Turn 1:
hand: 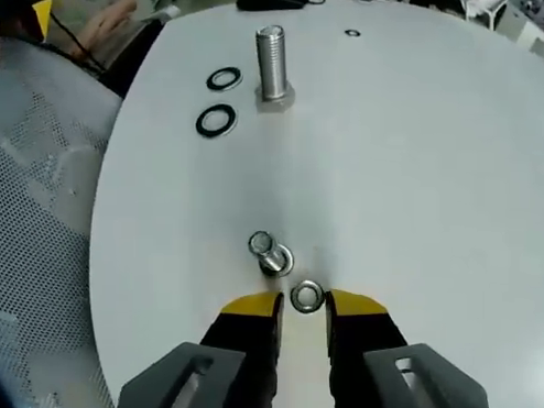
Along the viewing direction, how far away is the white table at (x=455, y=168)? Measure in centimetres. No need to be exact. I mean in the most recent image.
14

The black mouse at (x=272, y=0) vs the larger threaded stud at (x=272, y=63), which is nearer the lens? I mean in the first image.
larger threaded stud

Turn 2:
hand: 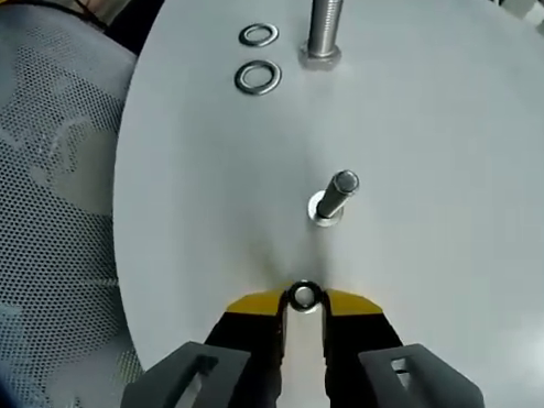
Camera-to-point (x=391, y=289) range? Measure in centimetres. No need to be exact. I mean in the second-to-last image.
12

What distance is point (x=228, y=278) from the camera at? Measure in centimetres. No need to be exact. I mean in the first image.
13

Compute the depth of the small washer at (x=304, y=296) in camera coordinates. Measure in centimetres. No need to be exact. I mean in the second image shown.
12

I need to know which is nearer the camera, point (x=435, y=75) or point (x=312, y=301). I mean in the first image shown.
point (x=312, y=301)

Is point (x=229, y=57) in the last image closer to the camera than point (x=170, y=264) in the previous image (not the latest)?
no

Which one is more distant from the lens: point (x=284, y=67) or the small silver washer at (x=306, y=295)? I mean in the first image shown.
point (x=284, y=67)

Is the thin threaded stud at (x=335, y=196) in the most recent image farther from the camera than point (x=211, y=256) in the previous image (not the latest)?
no

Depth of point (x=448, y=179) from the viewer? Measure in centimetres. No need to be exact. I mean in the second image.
13

